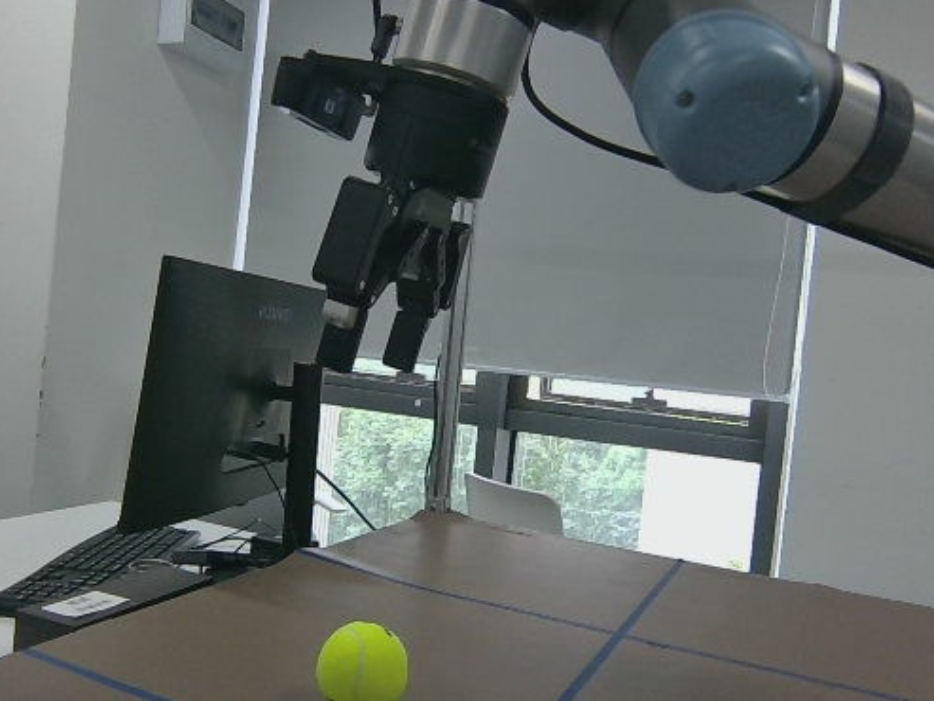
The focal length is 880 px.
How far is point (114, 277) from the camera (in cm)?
241.1
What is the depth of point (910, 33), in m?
2.230
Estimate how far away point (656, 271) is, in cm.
247.5
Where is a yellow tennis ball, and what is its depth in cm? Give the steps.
Location: (364, 660)
Opposite edges: (317, 669), (406, 669)
Apparent span = 406 − 317 = 89 px
Physical span ≈ 6.5 cm
Depth = focal length × physical span / apparent span = 880 × 6.5 / 89 = 64.3 cm
